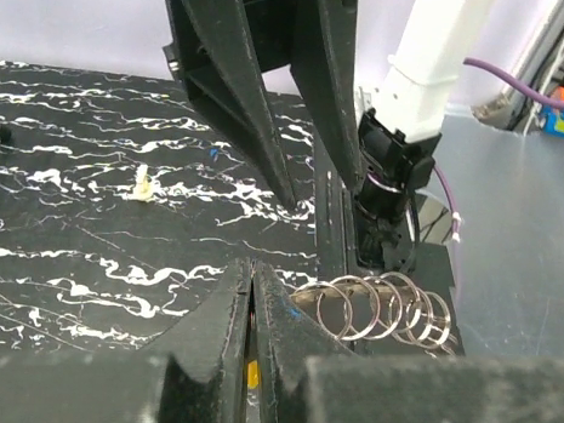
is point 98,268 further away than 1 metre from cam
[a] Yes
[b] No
[b]
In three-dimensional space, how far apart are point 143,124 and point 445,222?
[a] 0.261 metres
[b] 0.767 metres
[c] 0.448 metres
[c]
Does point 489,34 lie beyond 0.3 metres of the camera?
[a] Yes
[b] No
[a]
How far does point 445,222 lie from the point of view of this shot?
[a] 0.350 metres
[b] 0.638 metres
[b]
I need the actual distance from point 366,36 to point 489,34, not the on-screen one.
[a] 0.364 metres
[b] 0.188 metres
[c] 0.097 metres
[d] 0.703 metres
[b]
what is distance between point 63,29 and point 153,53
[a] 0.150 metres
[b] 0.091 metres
[a]
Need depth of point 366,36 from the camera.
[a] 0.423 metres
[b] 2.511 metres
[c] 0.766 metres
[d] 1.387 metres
[c]
